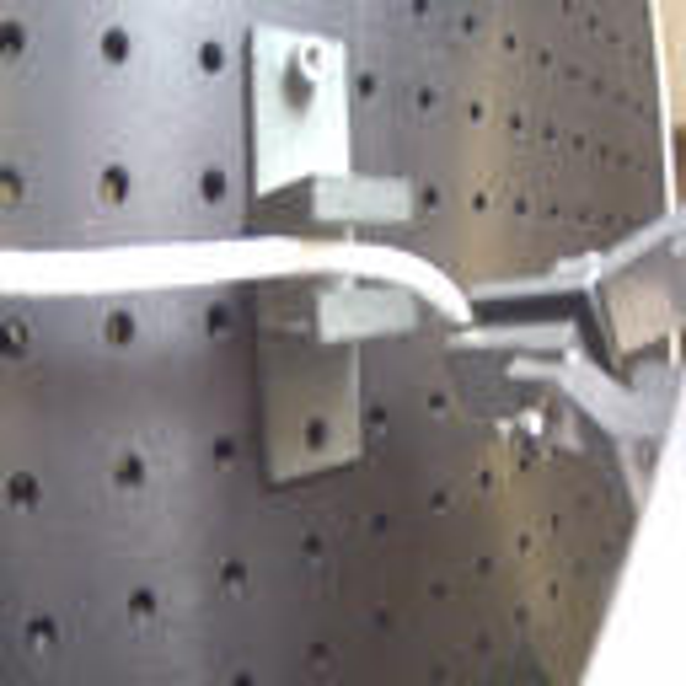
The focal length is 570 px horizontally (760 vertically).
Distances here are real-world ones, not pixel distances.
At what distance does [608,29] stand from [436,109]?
0.150 m

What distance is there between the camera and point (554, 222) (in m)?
0.224

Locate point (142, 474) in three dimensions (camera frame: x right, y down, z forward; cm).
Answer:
(-4.8, 2.2, 12.5)

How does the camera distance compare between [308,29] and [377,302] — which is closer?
[377,302]

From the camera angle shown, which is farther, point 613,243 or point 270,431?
point 613,243

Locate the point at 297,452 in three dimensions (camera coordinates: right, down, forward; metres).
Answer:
(-0.013, 0.020, 0.144)

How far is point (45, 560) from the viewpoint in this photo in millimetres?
109

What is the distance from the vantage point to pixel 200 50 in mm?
134

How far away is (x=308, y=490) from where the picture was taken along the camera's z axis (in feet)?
0.498

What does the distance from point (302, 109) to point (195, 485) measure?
0.252ft

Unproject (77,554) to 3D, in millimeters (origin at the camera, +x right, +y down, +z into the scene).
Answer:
(-61, 35, 114)

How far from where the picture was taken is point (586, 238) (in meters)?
0.241

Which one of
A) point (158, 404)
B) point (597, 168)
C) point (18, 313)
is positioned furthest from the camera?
point (597, 168)

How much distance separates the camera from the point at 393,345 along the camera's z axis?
0.555 ft

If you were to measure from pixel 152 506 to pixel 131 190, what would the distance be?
0.055m

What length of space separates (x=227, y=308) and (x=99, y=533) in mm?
51

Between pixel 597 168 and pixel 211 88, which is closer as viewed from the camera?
pixel 211 88

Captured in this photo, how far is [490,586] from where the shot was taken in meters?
0.204

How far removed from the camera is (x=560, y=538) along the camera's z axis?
0.234m

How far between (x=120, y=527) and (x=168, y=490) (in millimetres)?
14

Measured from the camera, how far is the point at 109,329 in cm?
13.5

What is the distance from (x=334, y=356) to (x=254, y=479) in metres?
0.032

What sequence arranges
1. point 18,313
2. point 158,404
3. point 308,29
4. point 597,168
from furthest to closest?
1. point 597,168
2. point 308,29
3. point 158,404
4. point 18,313
